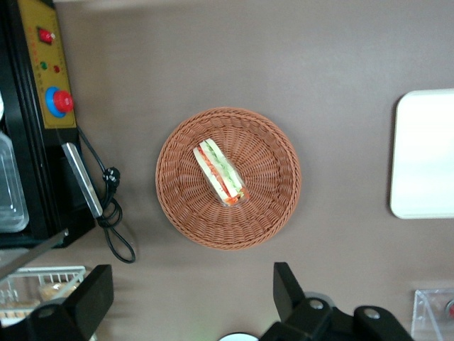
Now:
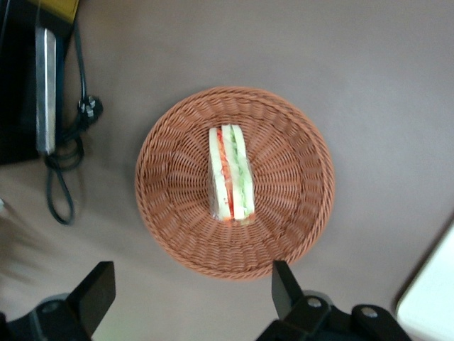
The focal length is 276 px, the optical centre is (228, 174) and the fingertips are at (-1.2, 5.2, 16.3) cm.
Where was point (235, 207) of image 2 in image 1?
[229, 190]
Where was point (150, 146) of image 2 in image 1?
[160, 180]
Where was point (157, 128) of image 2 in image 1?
[159, 167]
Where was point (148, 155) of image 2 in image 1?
[162, 186]
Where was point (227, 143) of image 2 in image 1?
[207, 153]
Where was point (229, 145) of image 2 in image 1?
[209, 153]
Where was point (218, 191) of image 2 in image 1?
[214, 186]
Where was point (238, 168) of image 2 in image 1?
[221, 165]
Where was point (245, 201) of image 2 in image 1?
[234, 183]
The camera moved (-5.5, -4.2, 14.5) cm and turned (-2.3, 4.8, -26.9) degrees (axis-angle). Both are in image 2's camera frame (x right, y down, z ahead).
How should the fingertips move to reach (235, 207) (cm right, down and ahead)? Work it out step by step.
Same point in image 1: (229, 190)
Lens distortion: small
Corrected for the turn = (229, 190) rotated by (2.3, -4.8, 26.9) degrees = (202, 173)
Parallax in y = 173 − 207 = -34 px
Pixels from centre = 173 − 174 = -1 px
Depth = (focal length × move down − pixels from centre × move ahead) / parallax = (276 × (-4.2) − (-1) × 14.5) / (-34) = (-1159.2 − (-14.5)) / (-34) = -1144.7 / (-34) = 33.7 cm
Right of the camera = (x − centre x) × depth / focal length = (235 − 228) × 33.7 / 276 = 0.9 cm
Down from the camera = (y − centre y) × depth / focal length = (207 − 174) × 33.7 / 276 = 4.0 cm
Offset = (right, down, depth) − fingertips = (0.9, 4.0, 33.7) − (-1.2, 5.2, 16.3) = (2.1, -1.2, 17.4) cm
If I closed now, would that point be between the fingertips? no
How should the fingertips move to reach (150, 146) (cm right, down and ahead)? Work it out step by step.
Same point in image 1: (160, 180)
Lens distortion: small
Corrected for the turn = (160, 180) rotated by (2.3, -4.8, 26.9) degrees = (143, 132)
Parallax in y = 132 − 146 = -14 px
Pixels from centre = 132 − 174 = -42 px
Depth = (focal length × move down − pixels from centre × move ahead) / parallax = (276 × (-4.2) − (-42) × 14.5) / (-14) = (-1159.2 − (-609)) / (-14) = -550.2 / (-14) = 39.3 cm
Right of the camera ≈ -11.3 cm
Down from the camera ≈ -3.9 cm
Offset = (right, down, depth) − fingertips = (-11.3, -3.9, 39.3) − (-1.2, 5.2, 16.3) = (-10.1, -9.1, 23.0) cm
If I closed now, would that point be between the fingertips? no
